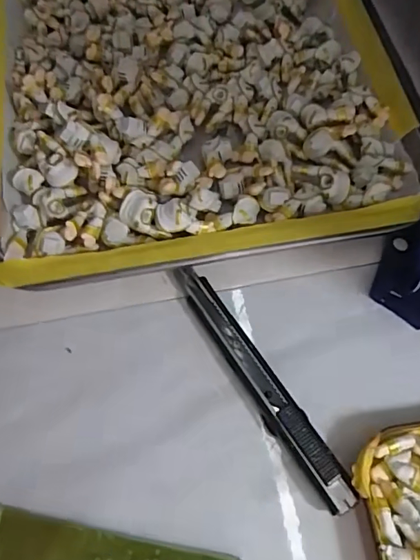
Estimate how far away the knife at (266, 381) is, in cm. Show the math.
Opposite edges: (176, 270), (350, 508)
Real span across the line of sight ≈ 14.2 cm
Apparent span = √((350 − 176)² + (508 − 270)²) = 295 px
Focal length ≈ 470 px
Depth = focal length × real span ÷ apparent span = 470 × 14.2 ÷ 295 = 22.6 cm
